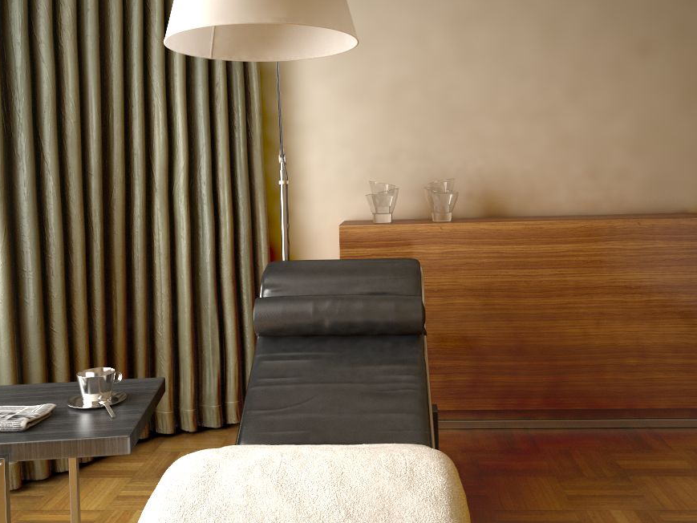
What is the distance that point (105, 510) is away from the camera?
2466mm

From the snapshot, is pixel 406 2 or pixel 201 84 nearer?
pixel 201 84

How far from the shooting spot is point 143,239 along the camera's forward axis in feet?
9.76

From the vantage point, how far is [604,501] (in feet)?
7.97

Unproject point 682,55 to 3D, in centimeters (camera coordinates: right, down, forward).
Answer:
(160, -98, 332)

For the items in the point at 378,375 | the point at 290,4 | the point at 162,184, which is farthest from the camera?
the point at 162,184

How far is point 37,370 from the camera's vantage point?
264 centimetres

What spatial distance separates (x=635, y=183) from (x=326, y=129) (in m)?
1.53

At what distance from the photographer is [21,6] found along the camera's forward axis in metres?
2.51

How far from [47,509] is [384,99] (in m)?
2.24

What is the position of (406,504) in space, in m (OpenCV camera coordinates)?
(0.11, 0.45, 1.35)

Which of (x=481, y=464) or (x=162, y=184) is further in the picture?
(x=162, y=184)

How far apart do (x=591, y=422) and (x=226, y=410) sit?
5.23 feet

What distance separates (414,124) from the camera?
343 centimetres

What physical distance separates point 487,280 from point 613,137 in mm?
1021

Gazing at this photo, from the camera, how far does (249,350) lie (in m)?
3.26

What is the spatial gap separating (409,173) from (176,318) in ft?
4.24

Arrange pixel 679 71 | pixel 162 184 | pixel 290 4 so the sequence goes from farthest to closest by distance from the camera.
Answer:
pixel 679 71
pixel 162 184
pixel 290 4

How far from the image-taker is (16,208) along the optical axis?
8.48 ft

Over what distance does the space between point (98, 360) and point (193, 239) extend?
644mm

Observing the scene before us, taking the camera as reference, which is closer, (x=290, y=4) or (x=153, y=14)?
(x=290, y=4)

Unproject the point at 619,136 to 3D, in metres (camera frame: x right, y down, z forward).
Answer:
(1.31, -0.60, 3.39)

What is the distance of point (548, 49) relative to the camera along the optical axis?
3.36 metres
